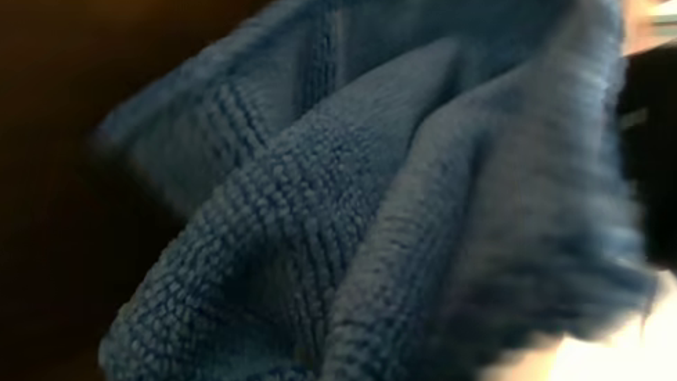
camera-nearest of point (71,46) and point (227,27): Point (71,46)
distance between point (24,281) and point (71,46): 4 centimeters
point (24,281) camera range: 7 centimeters
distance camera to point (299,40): 9 centimeters
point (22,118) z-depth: 7 centimeters
